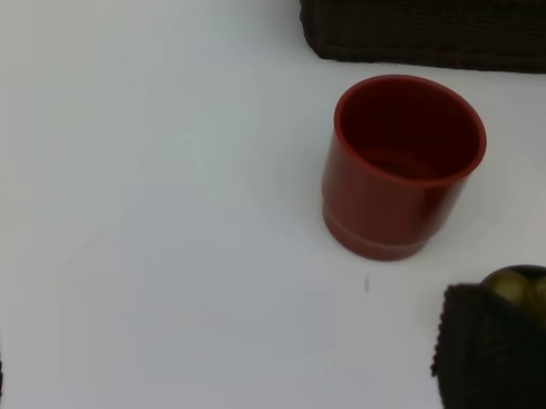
the red cup length estimate	10.9 cm.
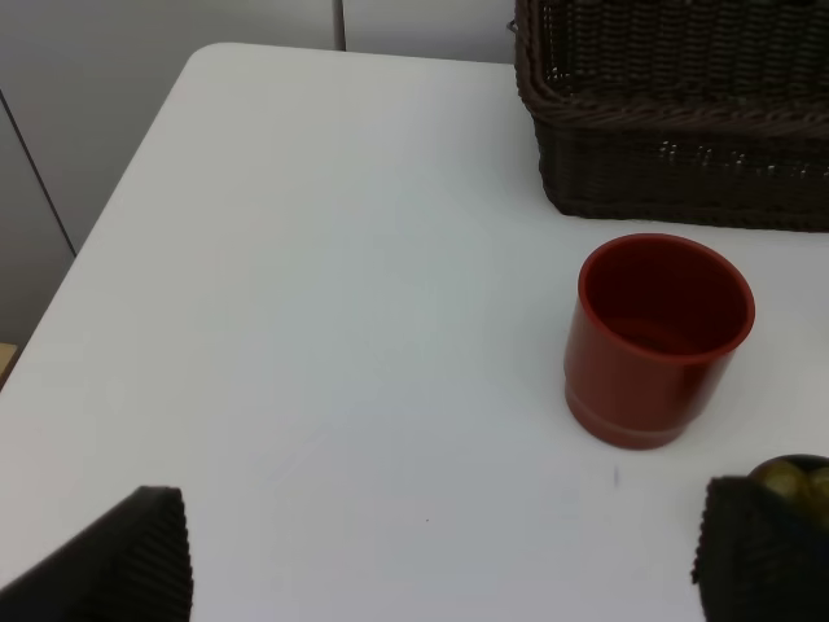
the cup length estimate	10.8 cm.
